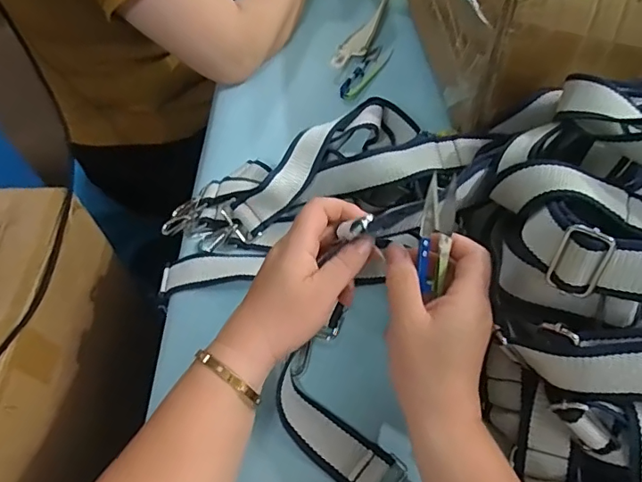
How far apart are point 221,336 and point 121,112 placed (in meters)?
0.51

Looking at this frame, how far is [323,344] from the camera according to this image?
16.95 inches

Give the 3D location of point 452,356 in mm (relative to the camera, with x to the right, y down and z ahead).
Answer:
(78, 68, 301)

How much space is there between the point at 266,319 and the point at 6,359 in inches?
12.51

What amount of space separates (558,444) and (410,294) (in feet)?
0.49

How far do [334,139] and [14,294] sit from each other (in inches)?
14.56

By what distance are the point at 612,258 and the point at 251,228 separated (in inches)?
12.07

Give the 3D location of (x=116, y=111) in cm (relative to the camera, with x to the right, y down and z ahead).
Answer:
(-29.3, -18.6, 72.7)

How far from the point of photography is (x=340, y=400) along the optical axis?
40.6 centimetres

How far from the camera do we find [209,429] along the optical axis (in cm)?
32.1

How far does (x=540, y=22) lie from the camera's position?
40.9 centimetres

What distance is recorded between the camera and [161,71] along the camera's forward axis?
71.6 cm

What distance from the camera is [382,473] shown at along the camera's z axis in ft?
1.20

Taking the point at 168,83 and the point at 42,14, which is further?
the point at 168,83

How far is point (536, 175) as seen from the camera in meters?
0.34

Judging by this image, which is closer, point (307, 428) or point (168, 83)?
point (307, 428)

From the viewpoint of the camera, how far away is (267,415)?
1.301 ft

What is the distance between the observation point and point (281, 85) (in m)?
0.64

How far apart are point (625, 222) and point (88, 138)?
0.69m

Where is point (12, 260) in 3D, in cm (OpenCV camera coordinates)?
(-34.0, 2.1, 55.9)

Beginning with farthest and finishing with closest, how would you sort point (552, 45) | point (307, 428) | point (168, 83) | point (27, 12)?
point (168, 83), point (27, 12), point (552, 45), point (307, 428)

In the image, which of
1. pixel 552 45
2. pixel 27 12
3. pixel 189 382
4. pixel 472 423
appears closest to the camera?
pixel 472 423
